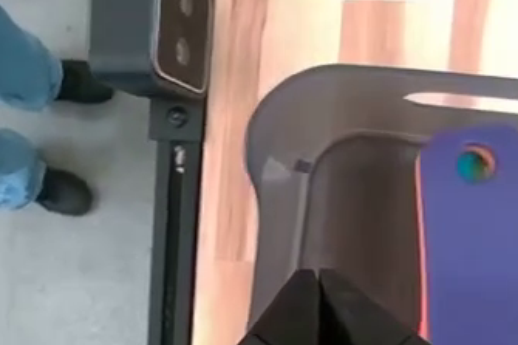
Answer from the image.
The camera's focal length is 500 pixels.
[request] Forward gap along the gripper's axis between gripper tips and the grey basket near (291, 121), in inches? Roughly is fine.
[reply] about 2 in
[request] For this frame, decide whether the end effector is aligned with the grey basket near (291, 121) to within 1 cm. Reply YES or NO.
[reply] NO
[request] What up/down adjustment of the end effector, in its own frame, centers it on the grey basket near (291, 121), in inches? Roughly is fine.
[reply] 1 in up
